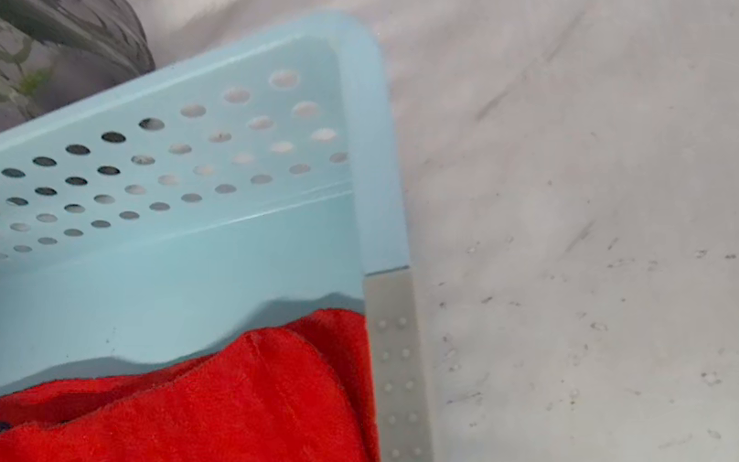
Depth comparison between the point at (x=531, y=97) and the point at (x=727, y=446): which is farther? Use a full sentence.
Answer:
Out of the point at (x=531, y=97) and the point at (x=727, y=446), the one further from the camera is the point at (x=531, y=97).
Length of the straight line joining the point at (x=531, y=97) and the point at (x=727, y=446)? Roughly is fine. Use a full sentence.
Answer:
In the real scene, the point at (x=531, y=97) and the point at (x=727, y=446) are separated by 117 mm, point to point.
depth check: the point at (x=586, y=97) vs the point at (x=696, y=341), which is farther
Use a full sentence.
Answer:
Of the point at (x=586, y=97) and the point at (x=696, y=341), the one with the larger depth is the point at (x=586, y=97).
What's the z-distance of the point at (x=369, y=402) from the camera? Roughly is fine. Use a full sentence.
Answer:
The distance from the camera to the point at (x=369, y=402) is 215 mm.
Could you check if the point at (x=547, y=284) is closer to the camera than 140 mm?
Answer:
No
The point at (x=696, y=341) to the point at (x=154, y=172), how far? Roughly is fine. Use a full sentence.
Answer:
The real-world distance between the point at (x=696, y=341) and the point at (x=154, y=172) is approximately 178 mm.
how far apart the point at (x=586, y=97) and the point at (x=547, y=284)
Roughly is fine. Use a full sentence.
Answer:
A string stretched from the point at (x=586, y=97) to the point at (x=547, y=284) would measure 60 mm.
